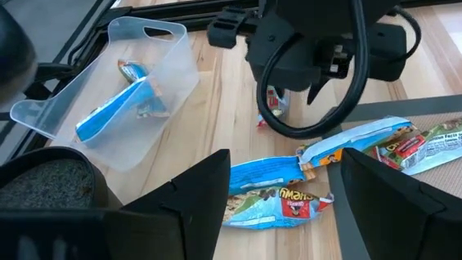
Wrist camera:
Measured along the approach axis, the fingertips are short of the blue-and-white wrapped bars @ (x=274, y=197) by 120 millimeters.
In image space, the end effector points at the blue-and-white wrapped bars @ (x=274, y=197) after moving down.
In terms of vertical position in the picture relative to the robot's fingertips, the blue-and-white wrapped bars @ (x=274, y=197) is further down.
